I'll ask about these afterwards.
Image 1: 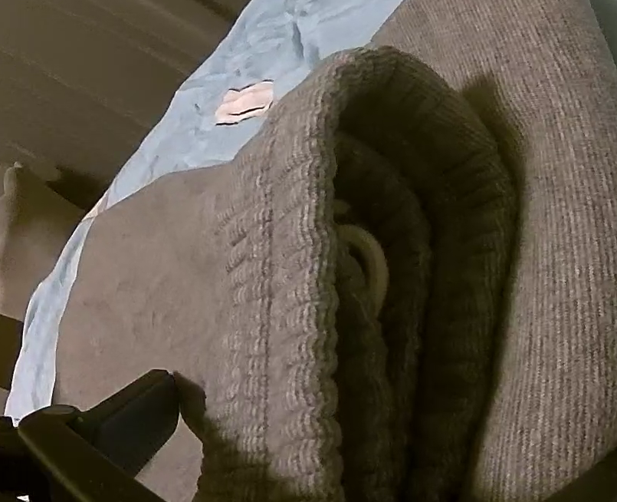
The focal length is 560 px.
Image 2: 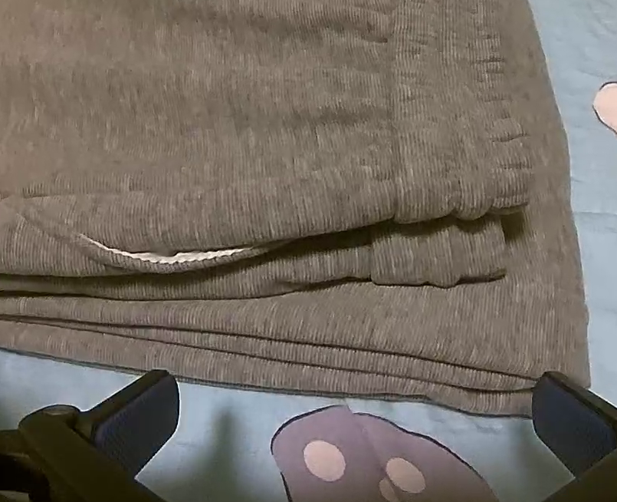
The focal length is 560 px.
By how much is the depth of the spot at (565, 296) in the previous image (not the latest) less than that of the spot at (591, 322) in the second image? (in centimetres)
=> 12.9 cm
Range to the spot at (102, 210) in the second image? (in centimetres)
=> 19.2 cm
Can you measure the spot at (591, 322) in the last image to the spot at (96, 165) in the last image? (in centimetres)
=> 22.1 cm
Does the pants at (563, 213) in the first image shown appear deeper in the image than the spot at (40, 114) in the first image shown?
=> no
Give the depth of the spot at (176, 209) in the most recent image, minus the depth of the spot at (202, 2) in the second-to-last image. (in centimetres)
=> -106.9 cm
